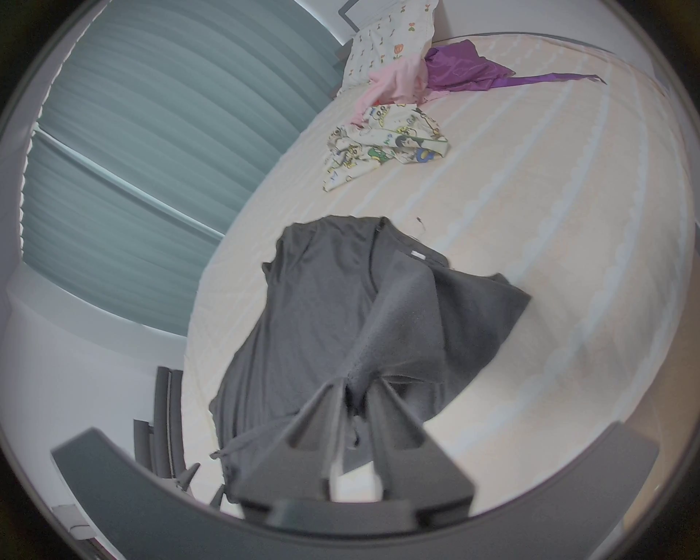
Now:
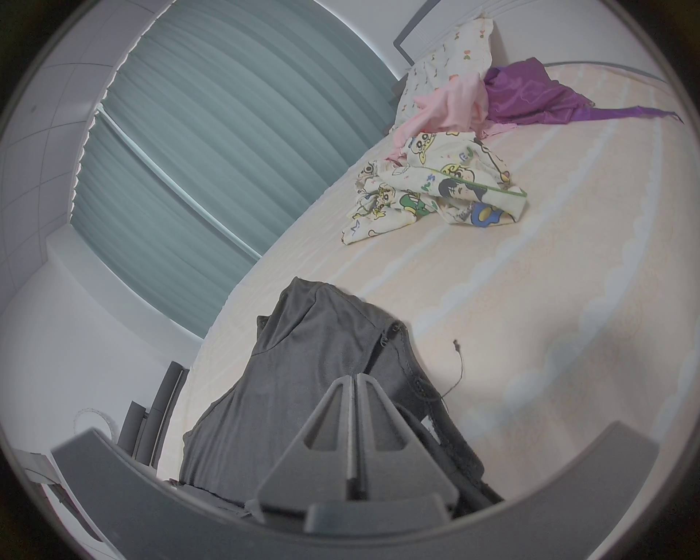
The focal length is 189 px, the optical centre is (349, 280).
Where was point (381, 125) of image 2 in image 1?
[326, 89]
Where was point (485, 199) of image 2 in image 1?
[423, 146]
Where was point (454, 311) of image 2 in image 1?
[414, 205]
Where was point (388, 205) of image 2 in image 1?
[357, 157]
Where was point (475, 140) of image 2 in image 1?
[416, 109]
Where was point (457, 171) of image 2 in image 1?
[406, 130]
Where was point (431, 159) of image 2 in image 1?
[387, 123]
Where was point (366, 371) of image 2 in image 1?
[371, 249]
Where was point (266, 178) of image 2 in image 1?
[217, 155]
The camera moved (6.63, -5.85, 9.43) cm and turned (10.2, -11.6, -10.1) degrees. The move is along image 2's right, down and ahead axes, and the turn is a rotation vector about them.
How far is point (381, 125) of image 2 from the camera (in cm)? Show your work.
In image 1: (326, 89)
Lens distortion: too large to triangulate
Estimated depth ≈ 118.5 cm
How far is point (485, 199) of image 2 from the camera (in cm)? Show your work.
In image 1: (423, 146)
Lens distortion: too large to triangulate
Estimated depth ≈ 12.1 cm
